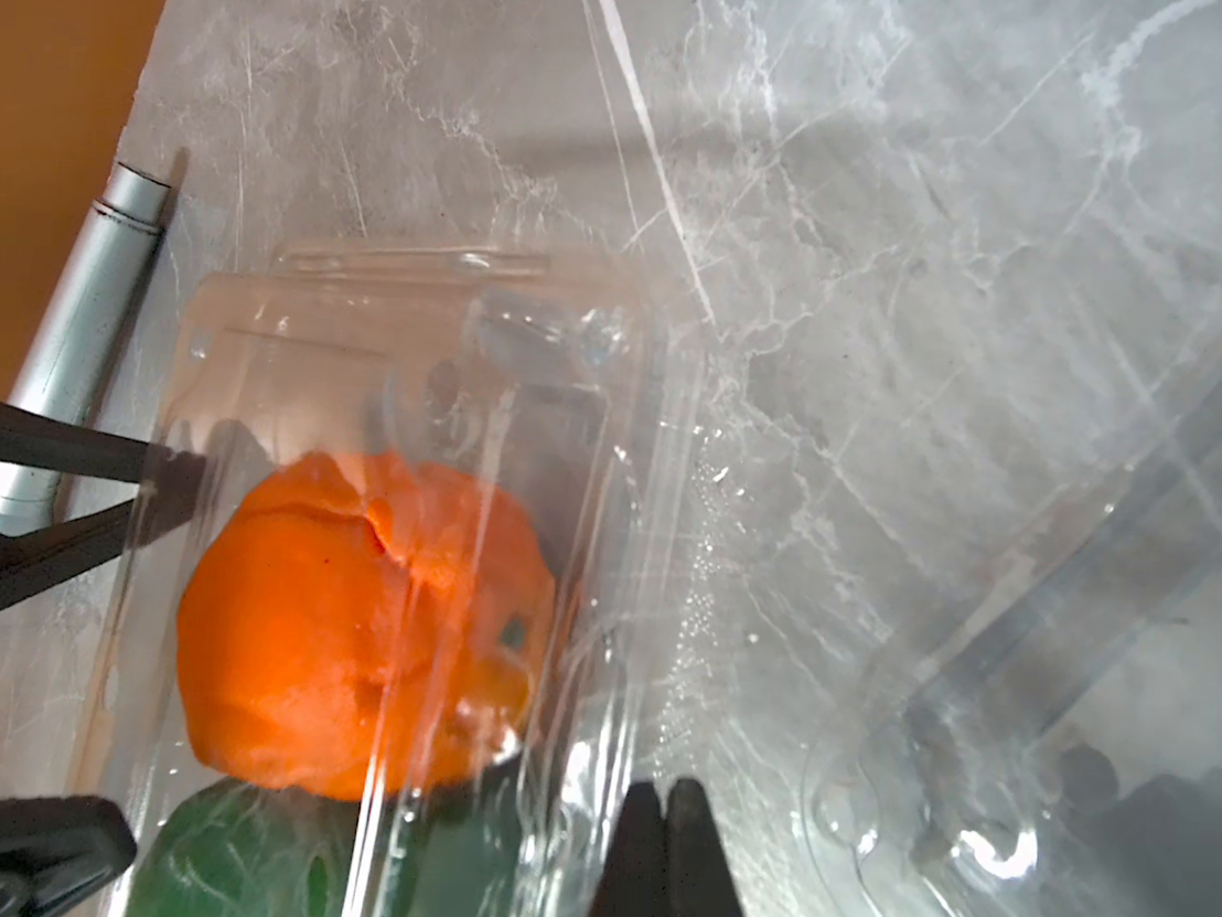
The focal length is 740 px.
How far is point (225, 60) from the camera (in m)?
0.387
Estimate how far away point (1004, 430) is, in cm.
12.6
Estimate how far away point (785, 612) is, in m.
0.144
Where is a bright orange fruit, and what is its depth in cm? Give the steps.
Pixel: (367, 604)
Edge pixels: (184, 595), (545, 655)
Apparent span = √((545 - 184)² + (655 - 595)²) = 366 px
True span ≈ 8.0 cm
Depth = focal length · true span / apparent span = 740 · 8.0 / 366 = 16.2 cm
